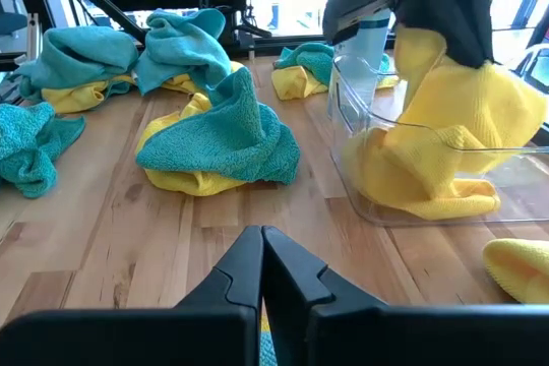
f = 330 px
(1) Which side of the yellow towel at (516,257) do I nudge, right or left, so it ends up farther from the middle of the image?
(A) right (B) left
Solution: (B)
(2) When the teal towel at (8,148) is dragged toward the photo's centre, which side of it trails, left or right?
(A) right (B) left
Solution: (B)
